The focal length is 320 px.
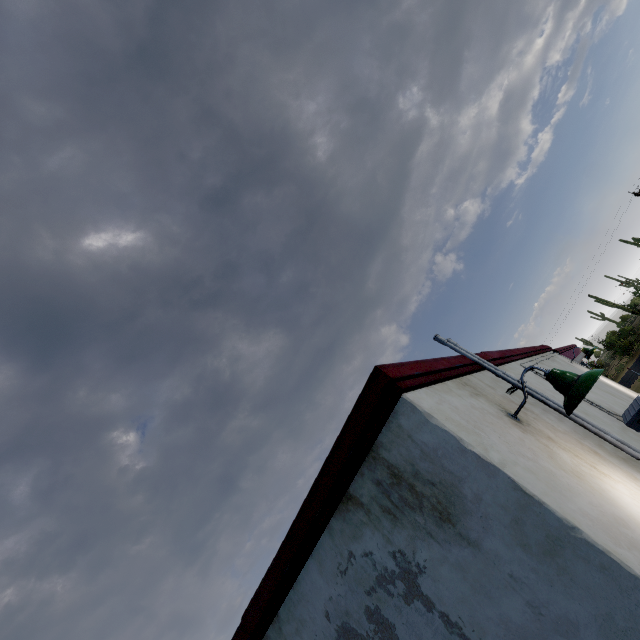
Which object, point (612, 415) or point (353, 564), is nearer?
point (353, 564)

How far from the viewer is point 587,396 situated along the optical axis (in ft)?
17.9

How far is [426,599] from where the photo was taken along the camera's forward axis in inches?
86.4

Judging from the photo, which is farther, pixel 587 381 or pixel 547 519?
pixel 587 381

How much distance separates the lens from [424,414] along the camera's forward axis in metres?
2.26

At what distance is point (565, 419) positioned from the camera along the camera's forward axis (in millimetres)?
3561

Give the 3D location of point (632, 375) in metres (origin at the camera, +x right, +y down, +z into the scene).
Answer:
(26.43, 4.69, 27.06)

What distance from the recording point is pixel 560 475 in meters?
2.20

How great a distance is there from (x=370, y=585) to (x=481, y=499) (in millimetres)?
1217

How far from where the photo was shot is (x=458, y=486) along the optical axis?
2.09m

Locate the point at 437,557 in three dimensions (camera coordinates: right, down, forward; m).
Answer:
(0.79, 1.60, 2.16)

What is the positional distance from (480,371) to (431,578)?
2.46 m

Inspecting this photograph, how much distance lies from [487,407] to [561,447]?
64cm

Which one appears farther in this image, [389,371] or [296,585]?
[296,585]

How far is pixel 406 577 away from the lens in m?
2.29

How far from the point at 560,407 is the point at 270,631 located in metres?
3.82

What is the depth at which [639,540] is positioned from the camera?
184 centimetres

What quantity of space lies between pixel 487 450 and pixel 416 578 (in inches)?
41.6

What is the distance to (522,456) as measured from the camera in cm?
223

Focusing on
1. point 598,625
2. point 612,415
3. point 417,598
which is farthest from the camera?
point 612,415

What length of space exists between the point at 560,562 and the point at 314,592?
2060 millimetres

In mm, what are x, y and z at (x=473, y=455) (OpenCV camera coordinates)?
(980, 865, 2043)

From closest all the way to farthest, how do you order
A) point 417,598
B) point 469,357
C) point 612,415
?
1. point 417,598
2. point 469,357
3. point 612,415
